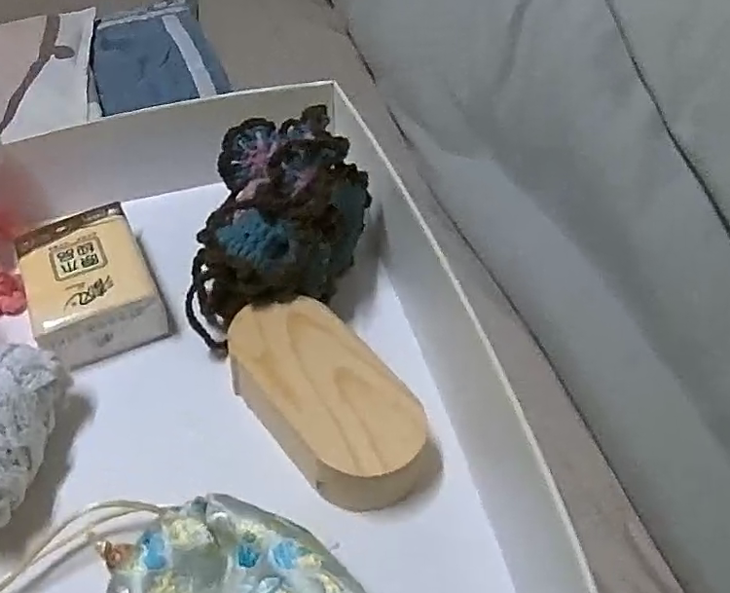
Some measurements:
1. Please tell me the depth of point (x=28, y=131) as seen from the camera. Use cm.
40.4
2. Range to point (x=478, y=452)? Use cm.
25.1
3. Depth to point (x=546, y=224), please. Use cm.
33.4
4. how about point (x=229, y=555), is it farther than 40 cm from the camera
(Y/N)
N
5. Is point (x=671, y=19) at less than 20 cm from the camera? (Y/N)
N
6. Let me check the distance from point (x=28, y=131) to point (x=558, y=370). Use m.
0.330
